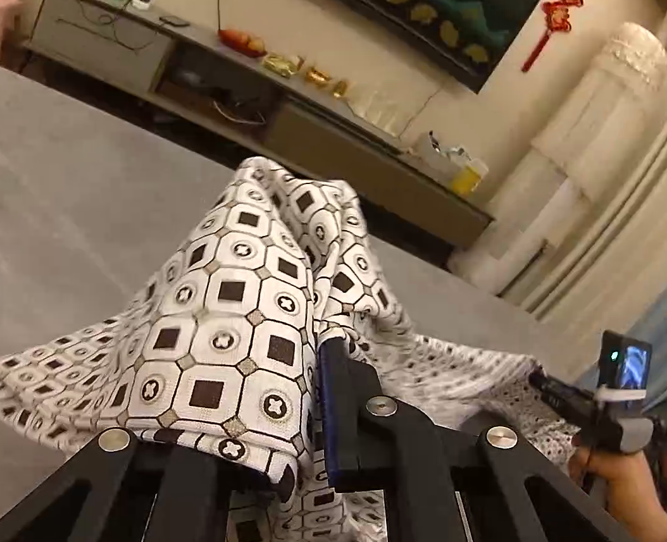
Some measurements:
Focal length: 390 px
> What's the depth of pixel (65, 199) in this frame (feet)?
~1.3 feet
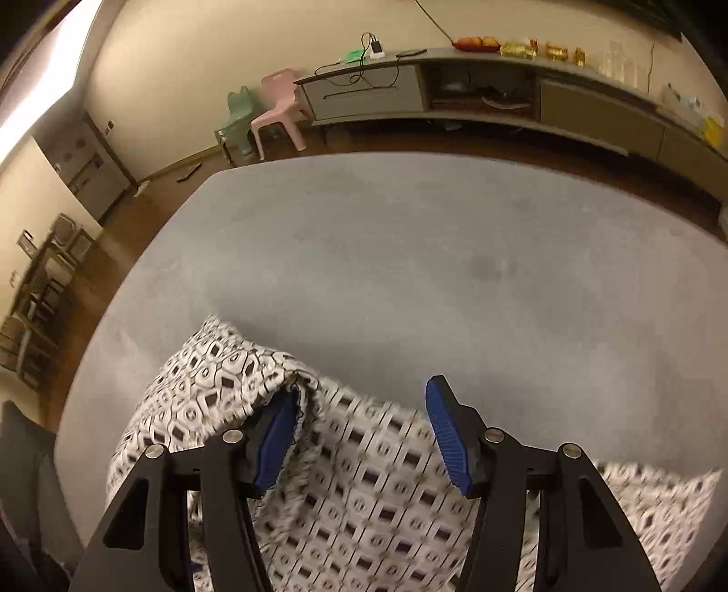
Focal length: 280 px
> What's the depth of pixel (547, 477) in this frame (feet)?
~0.2 feet
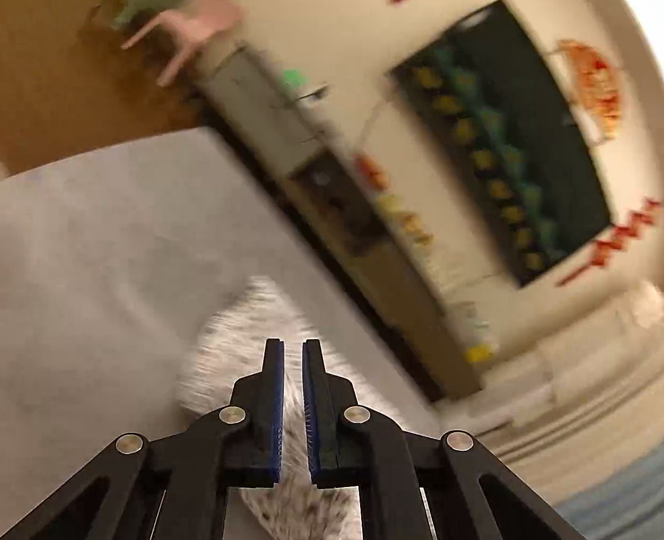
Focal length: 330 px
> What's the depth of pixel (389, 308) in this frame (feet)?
~6.4 feet
